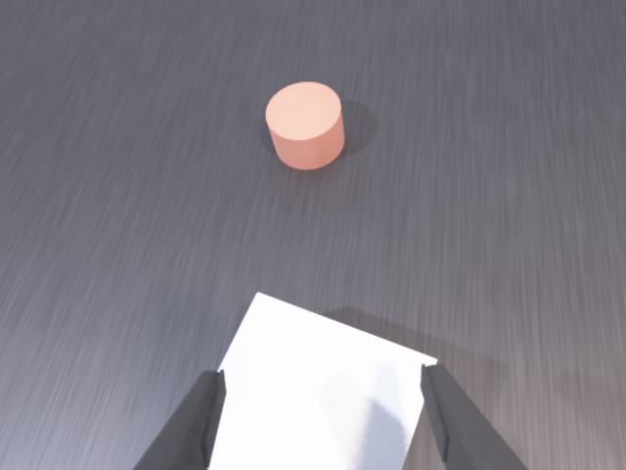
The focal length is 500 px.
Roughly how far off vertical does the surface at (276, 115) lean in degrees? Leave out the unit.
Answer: 90
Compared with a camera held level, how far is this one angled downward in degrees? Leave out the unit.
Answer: 61
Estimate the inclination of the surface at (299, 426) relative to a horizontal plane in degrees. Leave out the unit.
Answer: 0
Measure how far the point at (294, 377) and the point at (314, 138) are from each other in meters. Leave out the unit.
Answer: 0.122
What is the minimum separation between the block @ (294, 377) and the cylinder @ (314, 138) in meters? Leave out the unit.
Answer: 0.088
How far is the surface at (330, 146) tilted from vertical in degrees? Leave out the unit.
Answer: 0
